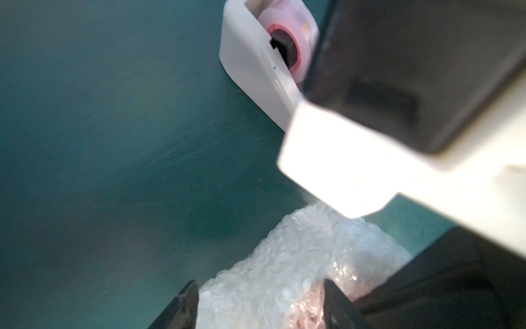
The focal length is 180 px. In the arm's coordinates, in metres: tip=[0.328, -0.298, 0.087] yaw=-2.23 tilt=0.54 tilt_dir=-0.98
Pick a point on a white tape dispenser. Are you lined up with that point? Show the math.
White tape dispenser: pixel (248, 71)
Spot straight below the gripper: (246, 231)
Error right in the picture ≈ -0.002 m
Error up in the picture ≈ 0.123 m
Picture right, in the arm's axes = (cos(yaw), sin(yaw)) = (cos(-2.23), sin(-2.23)) = (-0.612, -0.790)
Picture up, in the arm's axes = (-sin(yaw), cos(yaw)) = (0.790, -0.612)
Move = error right · picture right + error up · picture up = -0.002 · (-0.612, -0.790) + 0.123 · (0.790, -0.612) = (0.098, -0.074) m
Goal = tip + move = (0.328, -0.298) + (0.098, -0.074) = (0.426, -0.372) m
Length of the move = √(0.098² + (-0.074)²) = 0.123 m
Lined up (within 0.02 m)? 0.123 ≥ 0.02, so no
